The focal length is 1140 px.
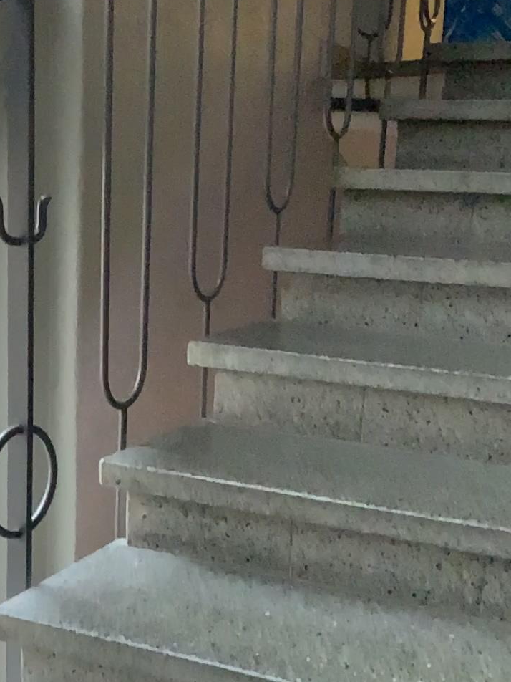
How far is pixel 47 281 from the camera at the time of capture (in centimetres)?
233

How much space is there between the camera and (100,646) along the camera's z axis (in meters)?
1.62

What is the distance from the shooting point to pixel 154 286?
2.58 metres

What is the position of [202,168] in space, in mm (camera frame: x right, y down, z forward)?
(-106, -342, 2311)

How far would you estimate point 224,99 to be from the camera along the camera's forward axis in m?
2.29

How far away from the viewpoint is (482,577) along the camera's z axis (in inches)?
67.2

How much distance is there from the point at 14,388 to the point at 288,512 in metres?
0.79

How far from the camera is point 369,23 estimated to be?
3.09 m

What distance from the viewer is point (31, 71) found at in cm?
227

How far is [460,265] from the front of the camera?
2.29m

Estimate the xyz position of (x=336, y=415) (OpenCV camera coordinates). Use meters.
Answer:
(0.15, 0.14, 2.08)

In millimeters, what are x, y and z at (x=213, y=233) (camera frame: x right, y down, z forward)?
(-86, -218, 2350)

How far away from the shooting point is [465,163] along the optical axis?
2759mm
